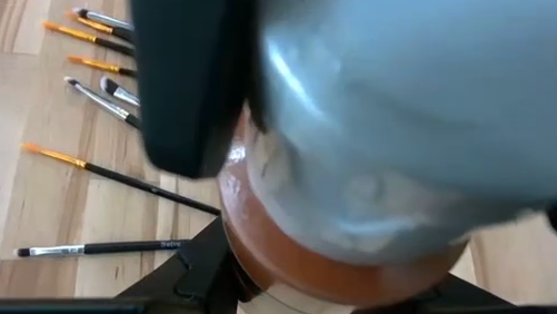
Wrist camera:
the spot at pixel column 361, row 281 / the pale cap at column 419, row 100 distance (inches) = 1.3
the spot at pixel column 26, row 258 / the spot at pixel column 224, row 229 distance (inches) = 7.0
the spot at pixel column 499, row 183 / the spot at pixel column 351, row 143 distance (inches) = 0.6
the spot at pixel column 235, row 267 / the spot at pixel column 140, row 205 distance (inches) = 6.3
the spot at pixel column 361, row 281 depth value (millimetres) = 58
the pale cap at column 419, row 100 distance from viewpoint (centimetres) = 3.9
